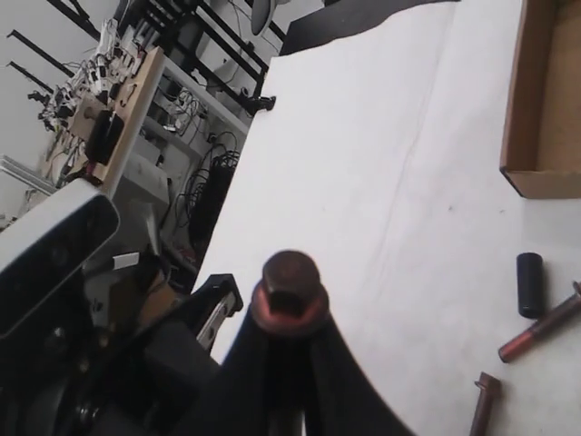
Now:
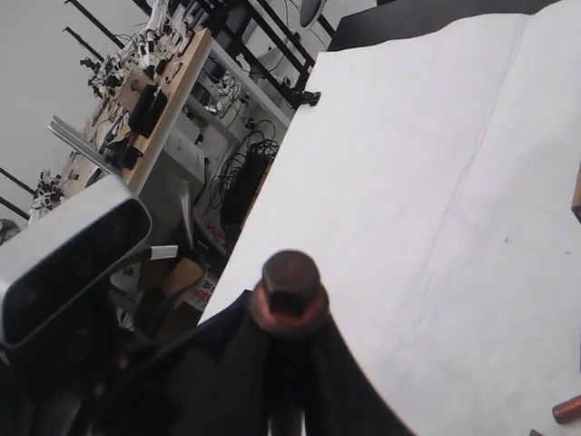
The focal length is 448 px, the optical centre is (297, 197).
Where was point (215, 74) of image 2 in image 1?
[171, 91]
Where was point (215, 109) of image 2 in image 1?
[174, 128]
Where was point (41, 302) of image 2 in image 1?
moved
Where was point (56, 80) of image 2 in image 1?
[7, 115]
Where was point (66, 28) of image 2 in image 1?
[10, 63]
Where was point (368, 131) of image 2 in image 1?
[320, 127]
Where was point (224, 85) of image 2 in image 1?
[182, 102]
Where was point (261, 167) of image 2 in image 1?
[226, 179]
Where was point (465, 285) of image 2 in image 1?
[419, 255]
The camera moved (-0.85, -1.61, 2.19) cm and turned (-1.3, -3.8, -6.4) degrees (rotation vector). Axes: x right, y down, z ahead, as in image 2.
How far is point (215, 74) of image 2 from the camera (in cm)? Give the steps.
In image 1: (171, 91)
Lens distortion: small
Corrected for the turn = (171, 91) rotated by (1.3, 3.8, 6.4) degrees = (215, 70)
Disparity in y = 70 - 74 = -4 px, too small to triangulate
Depth ≈ 231.3 cm
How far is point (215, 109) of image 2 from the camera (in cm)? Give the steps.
In image 1: (174, 128)
Lens distortion: small
Corrected for the turn = (174, 128) rotated by (1.3, 3.8, 6.4) degrees = (214, 107)
Disparity in y = 107 - 109 = -2 px, too small to triangulate
Depth ≈ 244.1 cm
